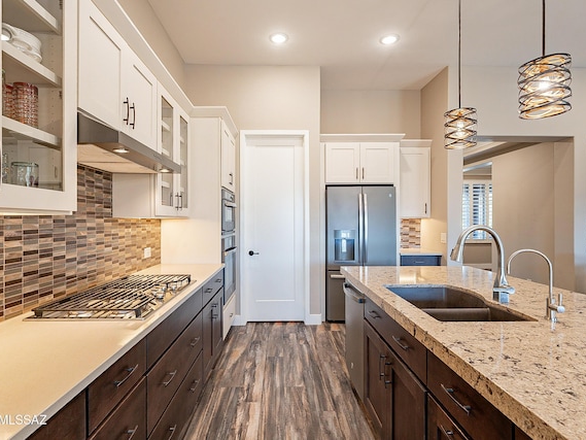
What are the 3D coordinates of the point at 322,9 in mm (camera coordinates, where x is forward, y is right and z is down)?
(2786, 272, -1924)

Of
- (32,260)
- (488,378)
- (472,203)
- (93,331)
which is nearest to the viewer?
(488,378)

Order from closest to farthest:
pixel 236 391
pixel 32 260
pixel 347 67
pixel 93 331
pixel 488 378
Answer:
pixel 488 378 → pixel 93 331 → pixel 32 260 → pixel 236 391 → pixel 347 67

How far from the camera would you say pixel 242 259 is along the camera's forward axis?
374 cm

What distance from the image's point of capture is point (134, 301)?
151cm

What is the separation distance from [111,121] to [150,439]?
1.49 meters

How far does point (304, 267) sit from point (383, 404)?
223 cm

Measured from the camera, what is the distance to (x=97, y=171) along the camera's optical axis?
200 cm

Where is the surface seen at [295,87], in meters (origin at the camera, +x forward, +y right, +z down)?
(3.77, 0.02, -1.65)

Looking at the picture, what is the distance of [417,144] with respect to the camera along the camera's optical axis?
13.8 ft

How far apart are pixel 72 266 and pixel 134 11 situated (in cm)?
206

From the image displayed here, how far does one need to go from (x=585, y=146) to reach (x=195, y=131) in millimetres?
4695

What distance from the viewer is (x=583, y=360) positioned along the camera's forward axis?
863mm

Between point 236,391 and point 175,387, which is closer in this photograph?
point 175,387

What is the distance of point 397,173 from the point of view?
3.97m

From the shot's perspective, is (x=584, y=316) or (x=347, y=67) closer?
(x=584, y=316)

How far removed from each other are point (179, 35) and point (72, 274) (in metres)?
2.66

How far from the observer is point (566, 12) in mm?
2903

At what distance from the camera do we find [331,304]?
3836 mm

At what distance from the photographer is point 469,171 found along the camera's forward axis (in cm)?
755

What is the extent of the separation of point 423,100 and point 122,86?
4.10m

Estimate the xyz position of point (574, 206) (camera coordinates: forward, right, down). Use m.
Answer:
(3.83, 3.47, -0.17)

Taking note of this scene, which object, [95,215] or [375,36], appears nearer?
[95,215]
